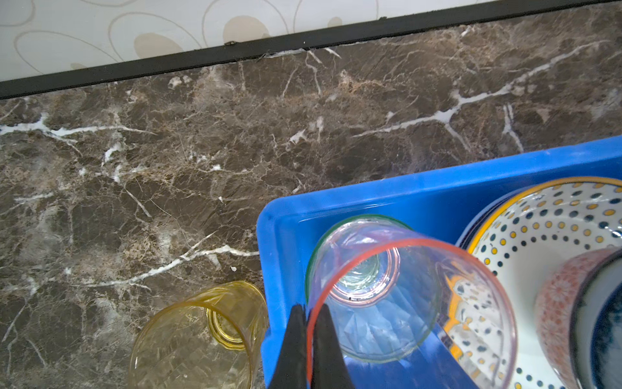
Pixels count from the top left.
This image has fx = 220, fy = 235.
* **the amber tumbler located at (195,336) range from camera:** 0.23 meters
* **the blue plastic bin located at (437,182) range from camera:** 0.14 meters
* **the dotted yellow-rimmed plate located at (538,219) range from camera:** 0.19 meters
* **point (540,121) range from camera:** 0.23 meters
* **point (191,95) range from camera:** 0.25 meters
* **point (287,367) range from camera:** 0.06 meters
